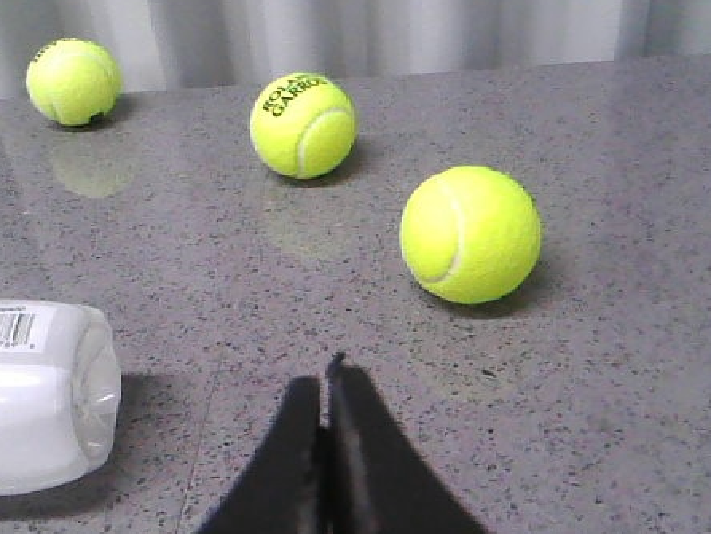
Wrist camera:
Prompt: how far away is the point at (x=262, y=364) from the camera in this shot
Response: 367 mm

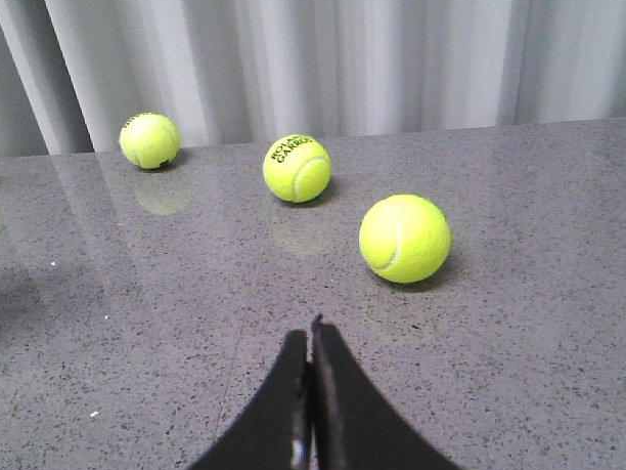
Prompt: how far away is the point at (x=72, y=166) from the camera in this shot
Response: 645 mm

